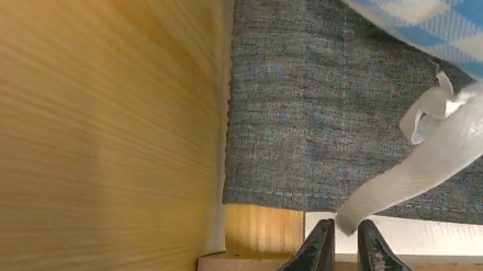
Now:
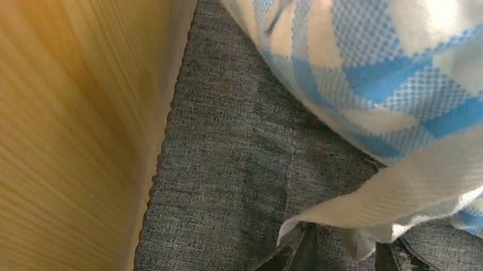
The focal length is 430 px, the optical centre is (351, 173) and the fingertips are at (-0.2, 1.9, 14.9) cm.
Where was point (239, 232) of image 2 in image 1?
[305, 140]
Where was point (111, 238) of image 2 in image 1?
[205, 156]
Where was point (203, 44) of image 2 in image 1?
out of view
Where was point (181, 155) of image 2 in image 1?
[248, 78]
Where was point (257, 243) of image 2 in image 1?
[321, 148]
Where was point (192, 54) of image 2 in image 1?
out of view
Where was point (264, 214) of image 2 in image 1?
[324, 123]
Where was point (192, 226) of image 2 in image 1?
[266, 139]
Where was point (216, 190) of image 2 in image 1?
[281, 106]
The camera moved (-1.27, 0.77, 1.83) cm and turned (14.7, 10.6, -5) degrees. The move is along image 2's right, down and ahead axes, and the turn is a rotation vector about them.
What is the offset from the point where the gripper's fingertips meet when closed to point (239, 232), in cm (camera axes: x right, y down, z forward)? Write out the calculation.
Same point in image 1: (305, 140)
Lens distortion: small
Corrected for the turn = (305, 140) rotated by (-14.7, -10.6, 5) degrees = (219, 245)
Disparity in x = 219 - 239 = -20 px
Pixels from centre = 219 - 351 = -132 px
Depth = (focal length * move right - pixels from centre * move ahead) / disparity = (430 * (-1.27) - (-132) * 1.83) / (-20) = (-546.1 - (-241.56)) / (-20) = -304.54 / (-20) = 15.2 cm
Right of the camera = (x - centre x) * depth / focal length = (239 - 351) * 15.2 / 430 = -4.0 cm
Down from the camera = (y - centre y) * depth / focal length = (232 - 173) * 15.2 / 430 = 2.1 cm
From the fingertips = (right, down, depth) - fingertips = (-4.0, 2.1, 15.2) - (-0.2, 1.9, 14.9) = (-3.8, 0.2, 0.3) cm
If I closed now, would that point be between the fingertips? maybe
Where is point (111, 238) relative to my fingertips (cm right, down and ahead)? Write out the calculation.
Same point in image 1: (205, 156)
Lens distortion: small
Corrected for the turn = (205, 156) rotated by (-14.7, -10.6, 5) degrees = (102, 253)
Disparity in y = 253 - 238 = 15 px
Pixels from centre = 253 - 173 = 80 px
Depth = (focal length * move down - pixels from centre * move ahead) / disparity = (430 * 0.77 - 80 * 1.83) / 15 = (331.1 - 146.4) / 15 = 184.7 / 15 = 12.3 cm
Right of the camera = (x - centre x) * depth / focal length = (111 - 351) * 12.3 / 430 = -6.9 cm
Down from the camera = (y - centre y) * depth / focal length = (238 - 173) * 12.3 / 430 = 1.9 cm
From the fingertips = (right, down, depth) - fingertips = (-6.9, 1.9, 12.3) - (-0.2, 1.9, 14.9) = (-6.7, 0.0, -2.6) cm
If I closed now, would that point be between the fingertips? no
